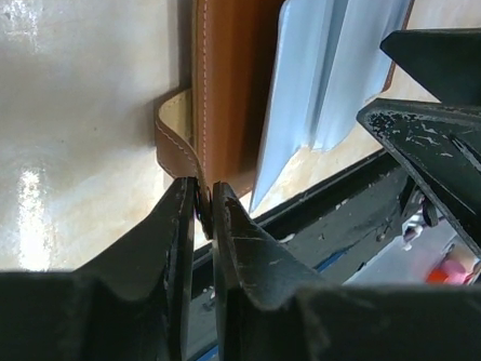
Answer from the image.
How far does the arm still need to advance before the fingertips are even with the card holder at 210,119?
(A) 2.5 inches
(B) 1.3 inches
B
